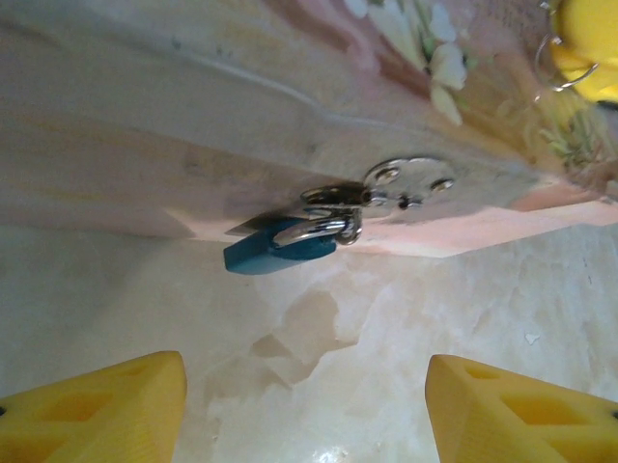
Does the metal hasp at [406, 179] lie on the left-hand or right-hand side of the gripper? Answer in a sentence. To line up with the metal hasp at [406, 179], the gripper must shift right.
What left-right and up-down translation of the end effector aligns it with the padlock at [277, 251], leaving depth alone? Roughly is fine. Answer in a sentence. The alignment correction needed for the padlock at [277, 251] in the tool frame is 0 inches to the left and 1 inch up.
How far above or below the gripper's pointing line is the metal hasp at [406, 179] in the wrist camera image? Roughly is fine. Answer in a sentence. The TCP, moving up or down in the tool frame to center on the metal hasp at [406, 179], needs to go 2 inches up.
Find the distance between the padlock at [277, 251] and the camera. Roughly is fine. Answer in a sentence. Seen from the camera, the padlock at [277, 251] lies at a depth of 4 inches.
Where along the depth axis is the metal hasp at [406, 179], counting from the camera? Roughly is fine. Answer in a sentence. The camera depth at the metal hasp at [406, 179] is 3 inches.
